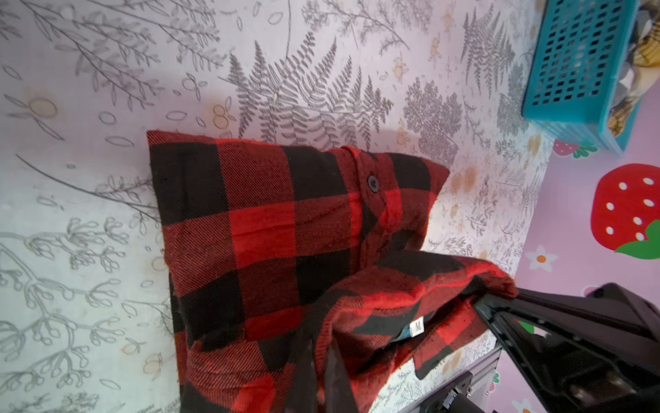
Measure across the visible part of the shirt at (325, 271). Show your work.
Physical size ≈ 18.8 cm
Edges: (170, 271), (503, 271)
Size in the image = 503 - 170 = 333 px
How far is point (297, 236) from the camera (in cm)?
15.0
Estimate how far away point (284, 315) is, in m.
0.147
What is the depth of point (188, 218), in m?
0.118
